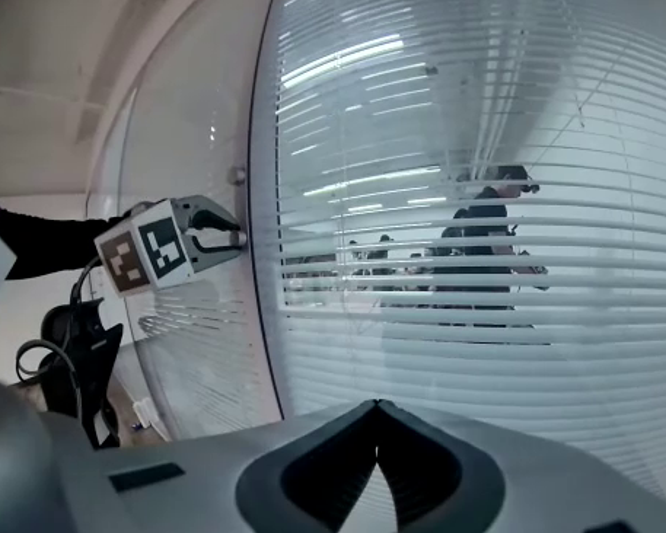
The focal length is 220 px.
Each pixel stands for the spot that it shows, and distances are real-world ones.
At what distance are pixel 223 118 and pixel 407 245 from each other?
0.451 m

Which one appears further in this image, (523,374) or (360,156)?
(360,156)

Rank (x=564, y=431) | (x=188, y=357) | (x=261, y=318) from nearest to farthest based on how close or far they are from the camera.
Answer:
(x=564, y=431)
(x=261, y=318)
(x=188, y=357)

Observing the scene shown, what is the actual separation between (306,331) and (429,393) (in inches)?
7.87

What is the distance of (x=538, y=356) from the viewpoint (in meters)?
0.171

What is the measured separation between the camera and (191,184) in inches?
18.52

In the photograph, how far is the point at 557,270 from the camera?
0.162 meters

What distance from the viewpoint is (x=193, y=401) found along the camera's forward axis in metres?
0.597

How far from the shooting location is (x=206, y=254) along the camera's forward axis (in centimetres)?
31.6

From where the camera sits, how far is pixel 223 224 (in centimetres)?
35.3

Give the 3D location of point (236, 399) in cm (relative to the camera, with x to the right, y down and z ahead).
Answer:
(-23.2, 29.5, 44.8)

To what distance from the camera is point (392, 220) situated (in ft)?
0.854

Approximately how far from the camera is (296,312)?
0.340 m

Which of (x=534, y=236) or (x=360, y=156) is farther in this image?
(x=360, y=156)

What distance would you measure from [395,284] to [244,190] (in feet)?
0.948

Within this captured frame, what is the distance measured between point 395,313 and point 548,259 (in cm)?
19.1

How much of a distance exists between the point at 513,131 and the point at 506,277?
171 millimetres

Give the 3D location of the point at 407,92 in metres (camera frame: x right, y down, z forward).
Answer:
(0.084, -0.228, 0.238)

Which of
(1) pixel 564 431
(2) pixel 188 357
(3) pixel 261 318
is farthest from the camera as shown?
(2) pixel 188 357

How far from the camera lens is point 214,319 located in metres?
0.449

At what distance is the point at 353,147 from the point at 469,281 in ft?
0.743

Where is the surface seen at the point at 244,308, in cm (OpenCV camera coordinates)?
(-16.0, 7.1, 38.9)

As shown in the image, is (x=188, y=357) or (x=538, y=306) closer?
(x=538, y=306)
